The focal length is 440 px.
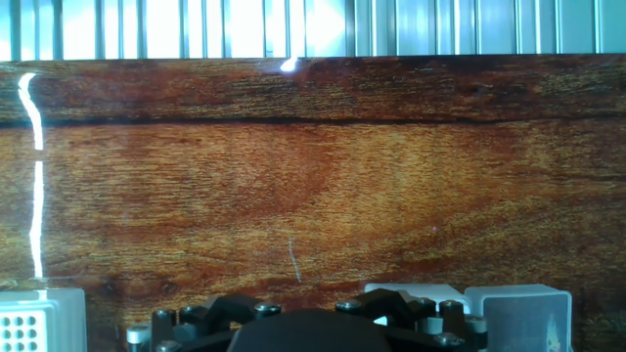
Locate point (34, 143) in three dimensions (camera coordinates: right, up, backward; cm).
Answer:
(-26.7, 2.7, -42.1)

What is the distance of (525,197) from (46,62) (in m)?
0.48

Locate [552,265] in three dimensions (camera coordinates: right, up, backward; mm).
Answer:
(229, -91, -430)

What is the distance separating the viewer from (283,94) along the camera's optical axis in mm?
427

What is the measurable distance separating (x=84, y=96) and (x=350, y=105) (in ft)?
0.83

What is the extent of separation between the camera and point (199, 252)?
0.42m

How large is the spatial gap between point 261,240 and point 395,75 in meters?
0.20

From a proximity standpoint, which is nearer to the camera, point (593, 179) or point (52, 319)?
point (52, 319)

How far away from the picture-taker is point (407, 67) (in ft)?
1.41

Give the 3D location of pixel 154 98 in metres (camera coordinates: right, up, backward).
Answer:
(-0.155, 0.071, -0.424)

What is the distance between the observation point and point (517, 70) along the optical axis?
1.417 ft

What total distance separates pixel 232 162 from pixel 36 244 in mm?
200

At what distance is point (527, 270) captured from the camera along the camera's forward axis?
430 mm

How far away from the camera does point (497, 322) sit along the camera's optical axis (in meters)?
0.39

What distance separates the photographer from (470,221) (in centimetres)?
43.0

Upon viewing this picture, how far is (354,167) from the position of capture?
1.404 feet

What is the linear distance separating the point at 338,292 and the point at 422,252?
0.09m

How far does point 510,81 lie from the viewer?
0.43 meters

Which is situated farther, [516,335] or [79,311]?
[79,311]

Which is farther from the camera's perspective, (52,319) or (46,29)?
(46,29)

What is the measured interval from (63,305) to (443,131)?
380 millimetres
